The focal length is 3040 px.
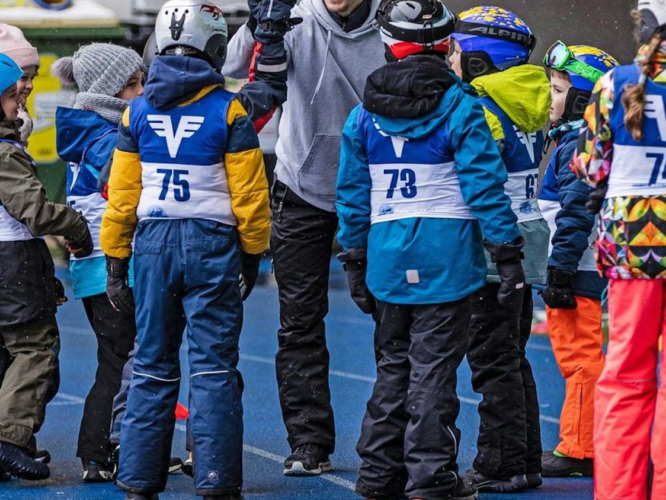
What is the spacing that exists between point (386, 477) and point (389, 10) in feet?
6.30

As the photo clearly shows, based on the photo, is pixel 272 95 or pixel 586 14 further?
pixel 586 14

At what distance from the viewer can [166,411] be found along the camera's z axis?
39.7 ft

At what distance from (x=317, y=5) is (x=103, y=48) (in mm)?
1013

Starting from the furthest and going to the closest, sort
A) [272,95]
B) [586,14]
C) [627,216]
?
[586,14] > [272,95] > [627,216]

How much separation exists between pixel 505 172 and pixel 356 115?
831mm

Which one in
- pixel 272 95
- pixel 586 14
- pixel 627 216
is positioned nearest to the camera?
pixel 627 216

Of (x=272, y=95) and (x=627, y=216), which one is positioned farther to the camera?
(x=272, y=95)

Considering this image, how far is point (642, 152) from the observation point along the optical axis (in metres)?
11.1

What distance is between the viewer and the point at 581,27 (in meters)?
45.7

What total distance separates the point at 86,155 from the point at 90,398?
111 centimetres

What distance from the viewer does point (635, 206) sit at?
11070 millimetres

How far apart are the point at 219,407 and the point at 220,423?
0.21 feet

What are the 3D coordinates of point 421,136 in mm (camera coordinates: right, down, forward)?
(356, -457, 12199)

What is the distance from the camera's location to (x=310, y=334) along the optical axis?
14.0 meters

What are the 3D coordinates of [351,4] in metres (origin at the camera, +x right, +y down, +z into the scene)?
(0.08, -1.12, 13.92)

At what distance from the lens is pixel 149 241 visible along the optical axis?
12108 millimetres

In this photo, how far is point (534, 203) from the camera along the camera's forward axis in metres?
13.4

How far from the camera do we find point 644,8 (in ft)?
36.7

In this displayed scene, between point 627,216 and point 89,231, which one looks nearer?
point 627,216

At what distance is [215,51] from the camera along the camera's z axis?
1240 centimetres

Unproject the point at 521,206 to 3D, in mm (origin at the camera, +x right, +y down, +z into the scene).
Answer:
(823, -191, 13262)

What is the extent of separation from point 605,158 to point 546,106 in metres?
1.92
